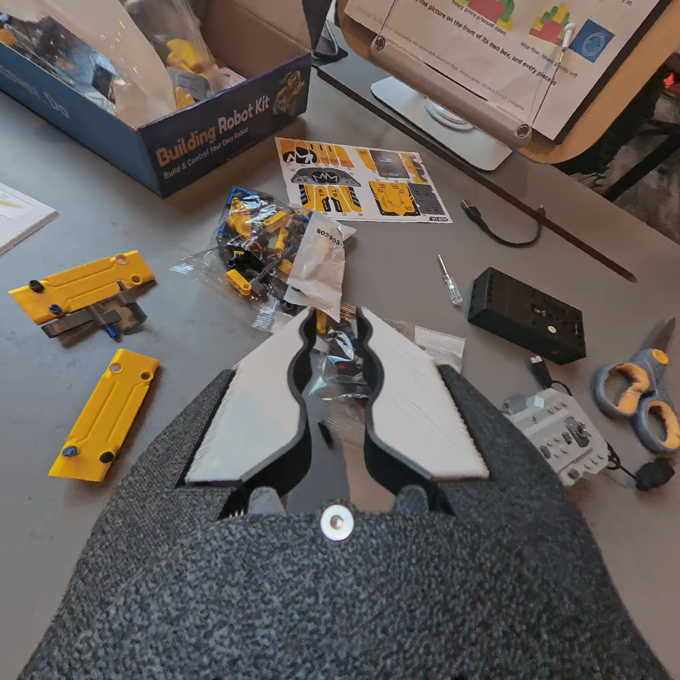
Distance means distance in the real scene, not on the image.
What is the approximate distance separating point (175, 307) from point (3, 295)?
0.102 meters

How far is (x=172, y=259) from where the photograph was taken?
230 mm

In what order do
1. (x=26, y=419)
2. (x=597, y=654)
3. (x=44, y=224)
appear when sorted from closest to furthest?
(x=597, y=654)
(x=26, y=419)
(x=44, y=224)

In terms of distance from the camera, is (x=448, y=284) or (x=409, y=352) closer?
(x=409, y=352)

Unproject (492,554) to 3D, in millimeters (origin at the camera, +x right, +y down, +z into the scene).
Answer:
(25, 36, 48)

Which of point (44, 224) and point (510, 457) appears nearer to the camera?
point (510, 457)

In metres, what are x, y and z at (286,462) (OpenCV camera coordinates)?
(-0.013, 0.029, 0.068)

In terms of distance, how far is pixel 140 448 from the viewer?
0.170m

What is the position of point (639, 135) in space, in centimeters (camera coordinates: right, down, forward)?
(282.4, -193.5, 269.4)

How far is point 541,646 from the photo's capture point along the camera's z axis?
3.9cm

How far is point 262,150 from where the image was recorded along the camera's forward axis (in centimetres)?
31.3

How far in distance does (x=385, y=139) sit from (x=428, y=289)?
24.4cm

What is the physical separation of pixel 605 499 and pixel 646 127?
4189 mm

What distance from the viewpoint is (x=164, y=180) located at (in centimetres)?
24.1

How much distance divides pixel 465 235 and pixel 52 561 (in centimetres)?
41.8

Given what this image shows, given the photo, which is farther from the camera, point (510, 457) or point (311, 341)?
point (311, 341)

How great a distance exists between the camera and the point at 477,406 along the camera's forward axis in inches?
3.21

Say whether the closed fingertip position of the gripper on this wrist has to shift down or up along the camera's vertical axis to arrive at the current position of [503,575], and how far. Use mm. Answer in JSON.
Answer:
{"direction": "down", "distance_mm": 51}

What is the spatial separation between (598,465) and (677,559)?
11.3cm

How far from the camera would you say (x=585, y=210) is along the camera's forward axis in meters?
0.431

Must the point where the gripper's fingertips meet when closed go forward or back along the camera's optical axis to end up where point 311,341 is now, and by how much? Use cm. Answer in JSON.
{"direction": "back", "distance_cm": 2.7}

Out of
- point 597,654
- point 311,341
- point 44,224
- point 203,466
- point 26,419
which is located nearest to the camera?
point 597,654

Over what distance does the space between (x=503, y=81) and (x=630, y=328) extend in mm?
315

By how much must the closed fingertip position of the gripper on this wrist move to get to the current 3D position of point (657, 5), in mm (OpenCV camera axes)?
(299, -300, 115)

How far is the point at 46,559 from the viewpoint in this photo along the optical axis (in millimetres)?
141

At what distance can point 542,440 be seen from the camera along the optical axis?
195 mm

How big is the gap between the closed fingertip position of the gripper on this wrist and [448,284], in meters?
0.178
